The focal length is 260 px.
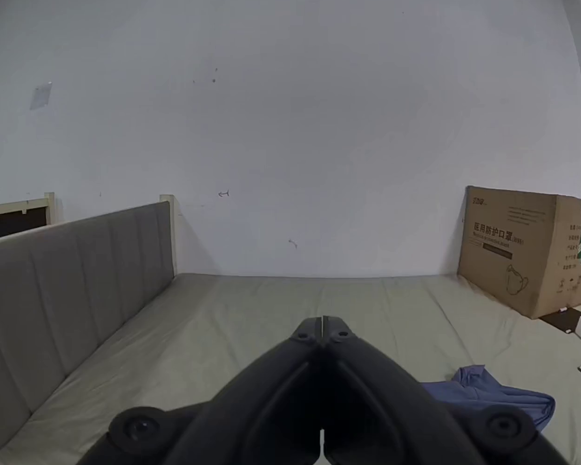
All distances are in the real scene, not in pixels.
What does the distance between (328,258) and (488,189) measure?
0.869 metres

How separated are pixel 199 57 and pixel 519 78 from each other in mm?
1892

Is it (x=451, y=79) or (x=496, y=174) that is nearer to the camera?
(x=451, y=79)

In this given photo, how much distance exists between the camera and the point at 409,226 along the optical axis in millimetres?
1237

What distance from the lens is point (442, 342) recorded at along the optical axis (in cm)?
67.9

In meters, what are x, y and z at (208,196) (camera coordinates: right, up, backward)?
(-0.386, 0.162, -1.208)

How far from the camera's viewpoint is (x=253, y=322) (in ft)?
2.767

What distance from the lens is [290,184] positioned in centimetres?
119.6

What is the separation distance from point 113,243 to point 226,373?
0.511 m

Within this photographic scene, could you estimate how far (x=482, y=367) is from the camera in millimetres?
504

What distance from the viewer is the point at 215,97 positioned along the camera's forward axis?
111.2 cm

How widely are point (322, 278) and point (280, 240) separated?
272mm

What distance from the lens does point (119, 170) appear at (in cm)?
117.9

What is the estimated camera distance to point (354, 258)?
126.7cm

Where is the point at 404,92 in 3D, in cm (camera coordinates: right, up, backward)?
(55.0, 68.9, -109.6)

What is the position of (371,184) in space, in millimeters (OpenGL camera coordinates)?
(380, 224, -1194)

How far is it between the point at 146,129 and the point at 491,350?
5.468ft

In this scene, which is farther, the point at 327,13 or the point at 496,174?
the point at 496,174

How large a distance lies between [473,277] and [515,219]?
40.9cm

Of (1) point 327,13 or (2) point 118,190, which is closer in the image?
(1) point 327,13

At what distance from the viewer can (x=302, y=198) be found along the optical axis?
1209mm
